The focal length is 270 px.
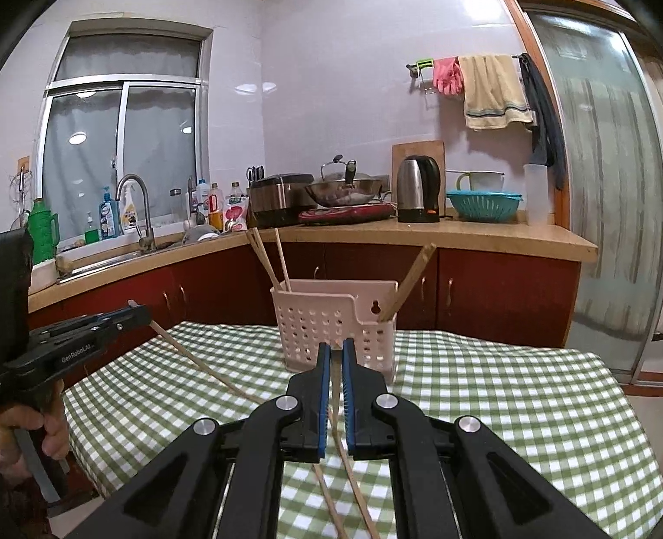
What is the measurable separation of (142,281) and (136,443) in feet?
1.95

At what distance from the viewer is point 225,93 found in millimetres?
1389

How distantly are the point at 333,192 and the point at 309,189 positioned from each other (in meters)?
0.11

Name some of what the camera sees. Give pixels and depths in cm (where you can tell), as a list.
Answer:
- pale perforated utensil basket [333, 326]: 36.9 cm
- sliding door [602, 186]
- wooden chopstick [194, 360]

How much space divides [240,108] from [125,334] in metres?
1.57

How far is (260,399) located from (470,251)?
540 millimetres

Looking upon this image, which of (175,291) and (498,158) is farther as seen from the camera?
(498,158)

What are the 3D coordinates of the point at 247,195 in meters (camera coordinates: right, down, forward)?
(-0.451, -0.404, 1.349)

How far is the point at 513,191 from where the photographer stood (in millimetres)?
890

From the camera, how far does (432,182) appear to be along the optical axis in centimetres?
76.2

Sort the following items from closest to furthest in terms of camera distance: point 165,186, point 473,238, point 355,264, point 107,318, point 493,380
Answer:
point 107,318 < point 493,380 < point 473,238 < point 355,264 < point 165,186

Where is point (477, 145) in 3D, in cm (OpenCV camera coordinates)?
(62.5, -54.4, 93.3)

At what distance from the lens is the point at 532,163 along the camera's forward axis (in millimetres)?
752

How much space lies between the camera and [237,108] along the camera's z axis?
148.7cm

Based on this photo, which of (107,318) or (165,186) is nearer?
(107,318)

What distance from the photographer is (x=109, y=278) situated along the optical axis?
1.924ft

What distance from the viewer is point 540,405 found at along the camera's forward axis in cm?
24.7

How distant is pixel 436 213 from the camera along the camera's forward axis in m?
0.83
